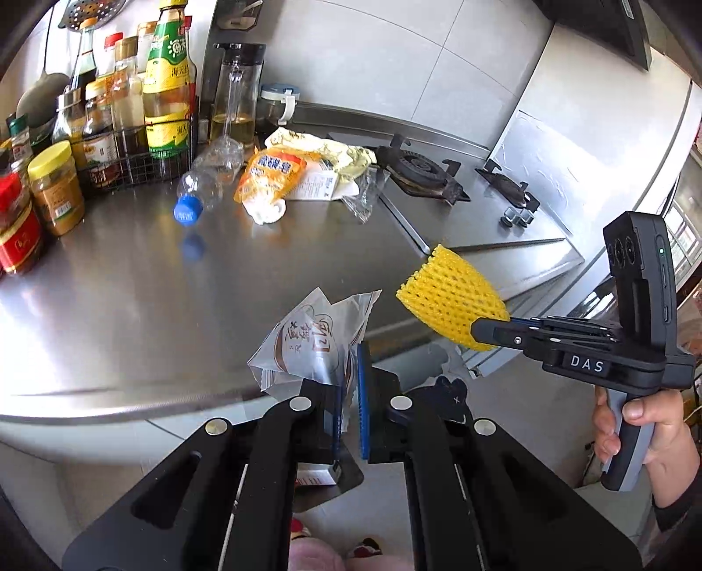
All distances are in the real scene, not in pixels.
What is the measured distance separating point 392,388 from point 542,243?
27.67 inches

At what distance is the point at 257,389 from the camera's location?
191 mm

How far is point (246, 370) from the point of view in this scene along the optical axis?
194mm

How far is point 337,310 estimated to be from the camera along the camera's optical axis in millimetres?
141

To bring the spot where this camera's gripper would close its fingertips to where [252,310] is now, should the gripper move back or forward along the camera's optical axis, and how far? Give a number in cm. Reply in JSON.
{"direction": "forward", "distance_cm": 10.0}

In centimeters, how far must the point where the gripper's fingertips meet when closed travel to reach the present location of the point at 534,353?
11.6

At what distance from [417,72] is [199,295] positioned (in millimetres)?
787

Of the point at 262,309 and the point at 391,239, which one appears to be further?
the point at 391,239

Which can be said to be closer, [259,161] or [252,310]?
[252,310]

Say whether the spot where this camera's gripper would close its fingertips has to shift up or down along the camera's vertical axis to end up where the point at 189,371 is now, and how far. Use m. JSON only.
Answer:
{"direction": "down", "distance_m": 0.035}

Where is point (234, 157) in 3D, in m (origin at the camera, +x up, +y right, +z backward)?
(0.170, -0.158, -0.314)

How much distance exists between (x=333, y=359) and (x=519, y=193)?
84.8 centimetres

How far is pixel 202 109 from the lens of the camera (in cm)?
40.3

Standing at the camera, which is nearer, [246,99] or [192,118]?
[192,118]

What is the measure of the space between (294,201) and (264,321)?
0.626ft

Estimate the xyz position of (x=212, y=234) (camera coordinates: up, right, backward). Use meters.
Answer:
(0.054, -0.156, -0.273)

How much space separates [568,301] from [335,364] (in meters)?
1.061

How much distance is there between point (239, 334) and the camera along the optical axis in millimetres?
212

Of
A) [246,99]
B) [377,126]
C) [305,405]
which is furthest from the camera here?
[377,126]

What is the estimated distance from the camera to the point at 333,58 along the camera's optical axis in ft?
1.595

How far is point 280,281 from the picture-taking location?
0.855ft

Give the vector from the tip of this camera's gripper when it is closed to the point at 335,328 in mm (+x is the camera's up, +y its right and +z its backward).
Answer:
(12, -7, -2)

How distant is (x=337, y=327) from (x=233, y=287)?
5.91 inches

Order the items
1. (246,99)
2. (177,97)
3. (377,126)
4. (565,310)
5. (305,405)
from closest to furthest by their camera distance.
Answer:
(305,405) < (177,97) < (246,99) < (377,126) < (565,310)

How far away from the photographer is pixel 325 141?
32.1cm

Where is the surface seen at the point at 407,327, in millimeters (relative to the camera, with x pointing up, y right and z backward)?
(-46, 58, -270)

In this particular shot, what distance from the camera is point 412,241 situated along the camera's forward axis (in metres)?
0.372
